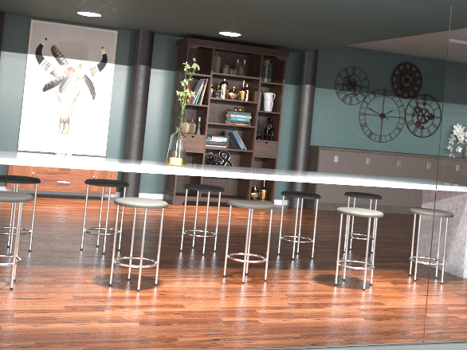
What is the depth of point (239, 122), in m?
8.825
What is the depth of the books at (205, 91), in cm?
864.2
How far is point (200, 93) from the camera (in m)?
8.584
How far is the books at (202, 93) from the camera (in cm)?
863.7
